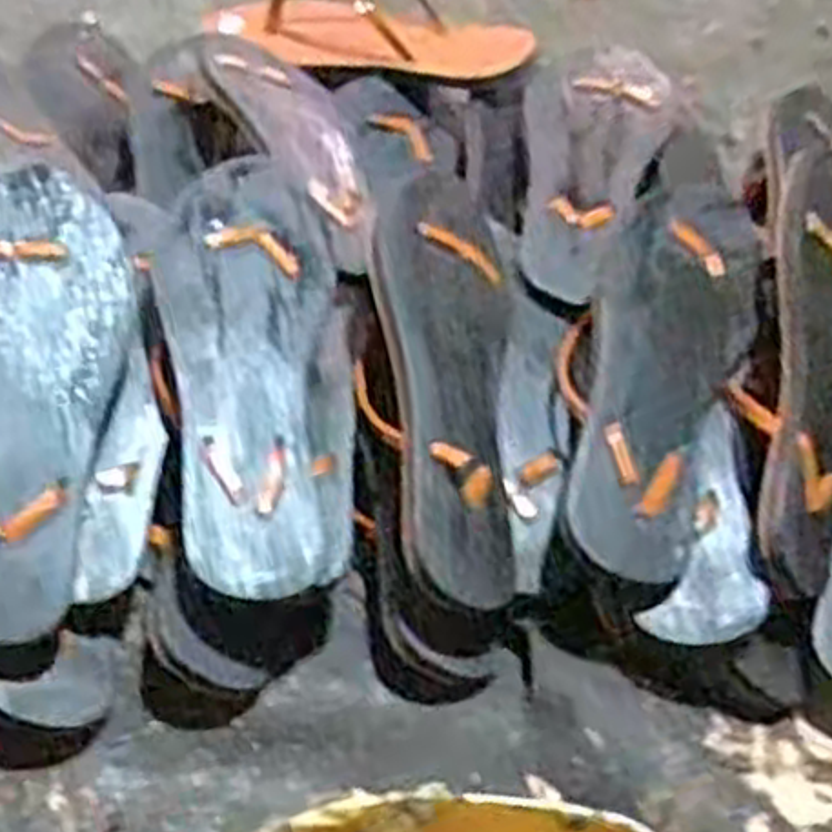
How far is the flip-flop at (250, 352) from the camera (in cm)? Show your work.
Opposite edges: (227, 160), (284, 599)
True size ≈ 22.3 cm
Size in the image = √((284 - 227)² + (599 - 160)²) = 443 px
Focal length ≈ 1310 px
Depth = focal length × true size / size in the image = 1310 × 22.3 / 443 = 65.9 cm
